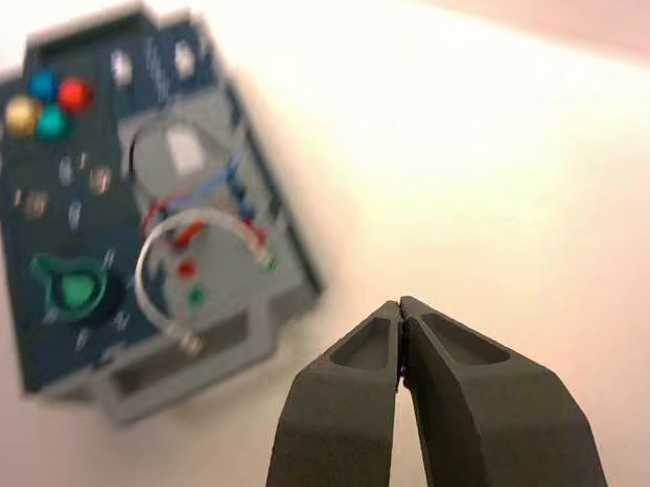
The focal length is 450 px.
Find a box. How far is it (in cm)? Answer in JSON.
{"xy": [102, 331], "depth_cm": 31.6}
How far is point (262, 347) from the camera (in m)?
0.303
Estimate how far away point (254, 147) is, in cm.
38.3
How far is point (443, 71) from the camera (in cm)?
50.3
